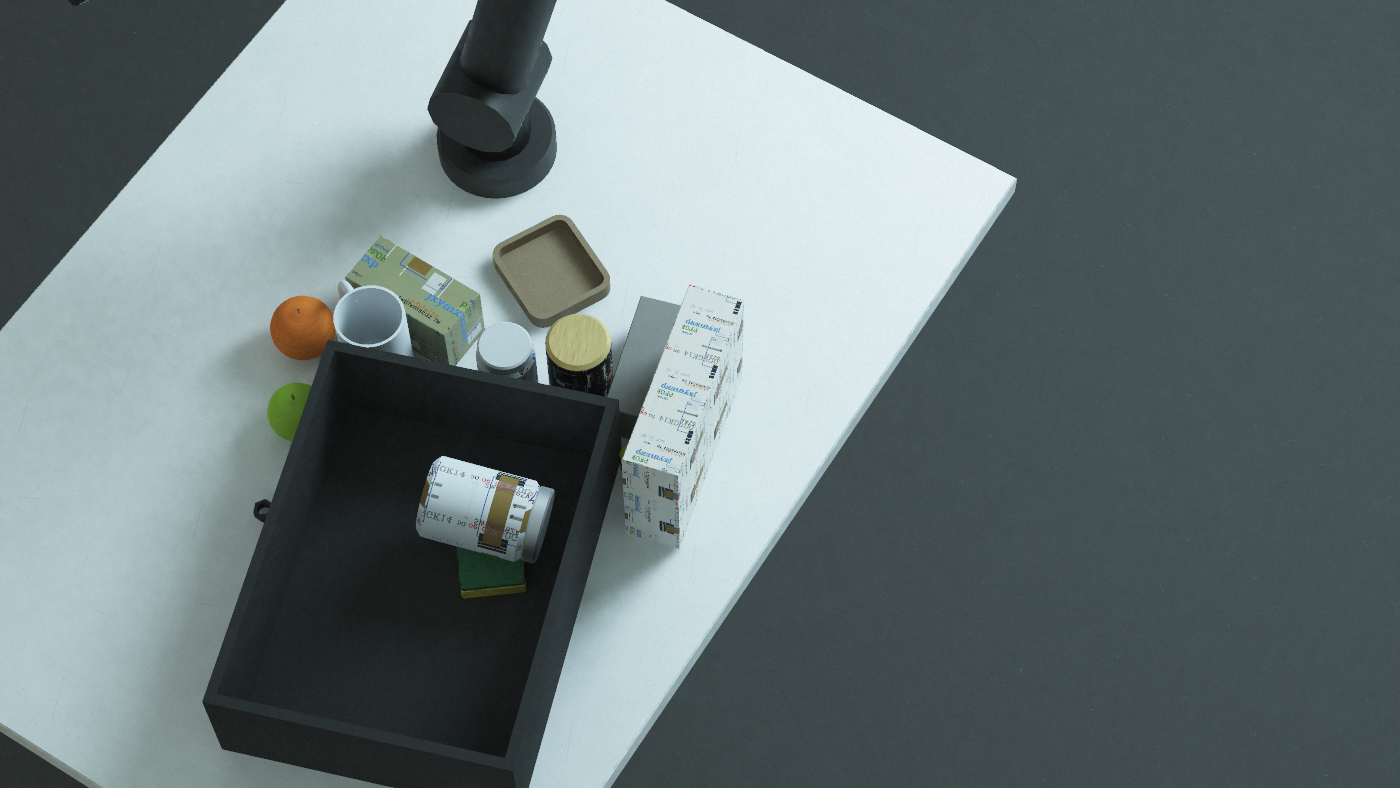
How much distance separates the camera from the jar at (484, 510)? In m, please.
~2.66 meters.
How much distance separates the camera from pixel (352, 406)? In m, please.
~2.84 meters.
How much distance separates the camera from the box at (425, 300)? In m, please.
~2.82 meters.
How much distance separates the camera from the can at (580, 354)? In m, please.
~2.73 meters.
